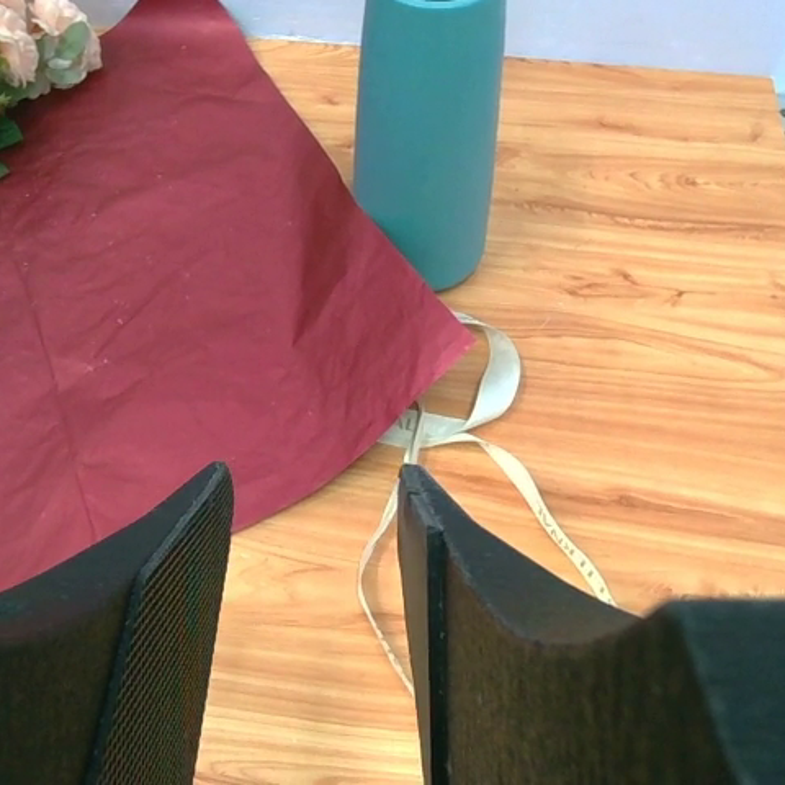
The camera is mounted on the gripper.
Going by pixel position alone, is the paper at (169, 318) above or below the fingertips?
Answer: In the image, the paper at (169, 318) is above the fingertips.
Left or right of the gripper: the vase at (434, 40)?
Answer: Right, judging by the image.
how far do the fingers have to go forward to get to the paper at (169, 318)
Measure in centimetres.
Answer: Approx. 28.5 cm.
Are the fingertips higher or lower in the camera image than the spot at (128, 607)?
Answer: In the camera image, the fingertips appear higher than the spot at (128, 607).
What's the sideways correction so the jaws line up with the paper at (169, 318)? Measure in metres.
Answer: Should be 0.121 m to the left.
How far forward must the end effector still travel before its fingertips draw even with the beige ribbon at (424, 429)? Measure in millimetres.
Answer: 193 mm ahead.
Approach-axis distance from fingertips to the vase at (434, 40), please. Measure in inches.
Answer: Something like 11.0 in.
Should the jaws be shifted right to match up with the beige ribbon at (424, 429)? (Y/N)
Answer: Y.
